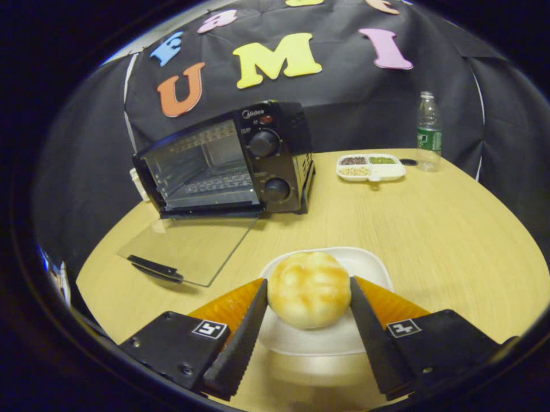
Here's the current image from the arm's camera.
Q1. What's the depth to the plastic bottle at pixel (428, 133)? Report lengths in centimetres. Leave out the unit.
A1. 25.5

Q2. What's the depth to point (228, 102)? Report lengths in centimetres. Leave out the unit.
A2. 65.0

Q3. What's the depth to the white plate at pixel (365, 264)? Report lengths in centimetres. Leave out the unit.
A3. 18.3

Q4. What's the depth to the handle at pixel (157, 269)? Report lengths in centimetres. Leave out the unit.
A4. 18.6

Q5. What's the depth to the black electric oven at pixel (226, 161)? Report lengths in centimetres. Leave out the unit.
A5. 50.8

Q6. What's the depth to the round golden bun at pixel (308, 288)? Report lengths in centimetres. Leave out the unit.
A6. 11.3

